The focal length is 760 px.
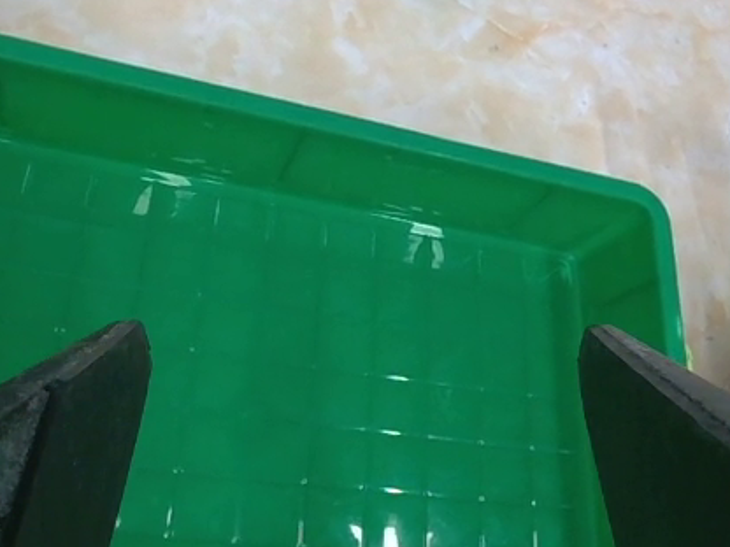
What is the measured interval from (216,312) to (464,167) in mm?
129

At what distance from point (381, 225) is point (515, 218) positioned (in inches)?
2.66

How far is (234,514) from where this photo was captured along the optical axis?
313mm

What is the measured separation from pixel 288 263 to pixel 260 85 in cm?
10.2

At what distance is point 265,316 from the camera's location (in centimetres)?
34.7

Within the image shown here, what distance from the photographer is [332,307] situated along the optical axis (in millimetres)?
359

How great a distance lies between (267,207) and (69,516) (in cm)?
26.3

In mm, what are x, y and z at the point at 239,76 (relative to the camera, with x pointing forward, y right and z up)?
(391, -65, 103)

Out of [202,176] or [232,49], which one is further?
[232,49]

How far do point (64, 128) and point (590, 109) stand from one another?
0.308 metres

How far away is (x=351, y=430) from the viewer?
342mm

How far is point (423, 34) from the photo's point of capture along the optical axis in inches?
17.49

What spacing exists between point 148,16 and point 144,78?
10.0cm

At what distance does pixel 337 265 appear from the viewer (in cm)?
36.8

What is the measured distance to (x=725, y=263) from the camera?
46.0cm

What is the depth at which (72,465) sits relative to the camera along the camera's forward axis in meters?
0.112

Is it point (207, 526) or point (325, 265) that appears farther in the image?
point (325, 265)

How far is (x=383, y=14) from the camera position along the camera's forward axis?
43.9 centimetres

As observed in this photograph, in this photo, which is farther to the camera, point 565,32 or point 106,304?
point 565,32

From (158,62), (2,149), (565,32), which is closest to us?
(2,149)

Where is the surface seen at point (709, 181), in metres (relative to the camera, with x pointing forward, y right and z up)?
(0.481, 0.219, 0.059)

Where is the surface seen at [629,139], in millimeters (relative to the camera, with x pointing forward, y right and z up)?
(470, 164, 84)

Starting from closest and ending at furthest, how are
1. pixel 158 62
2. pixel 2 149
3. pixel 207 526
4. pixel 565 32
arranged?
pixel 207 526 → pixel 2 149 → pixel 158 62 → pixel 565 32
